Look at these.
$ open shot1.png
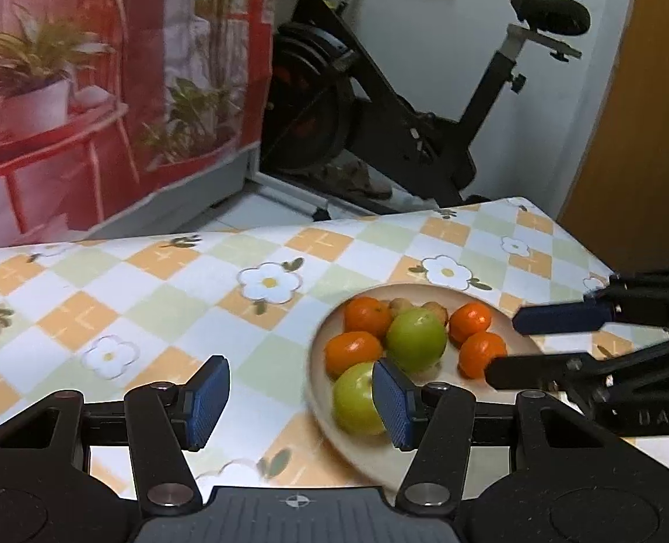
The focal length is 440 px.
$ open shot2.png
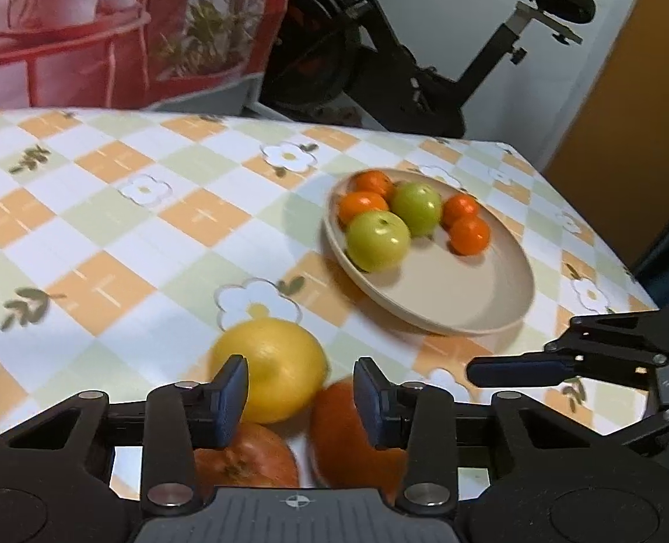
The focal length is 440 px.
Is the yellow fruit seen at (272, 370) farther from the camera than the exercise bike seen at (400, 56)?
No.
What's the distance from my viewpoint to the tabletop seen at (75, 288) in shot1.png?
Looks like 0.339m.
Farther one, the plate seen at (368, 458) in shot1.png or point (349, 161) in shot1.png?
The farther one is point (349, 161) in shot1.png.
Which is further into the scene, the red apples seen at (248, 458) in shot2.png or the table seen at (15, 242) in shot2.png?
It's the table.
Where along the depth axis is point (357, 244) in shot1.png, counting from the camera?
Somewhere near 0.454m.
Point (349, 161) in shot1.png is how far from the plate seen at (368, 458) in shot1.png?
Best guess: 1.211m.
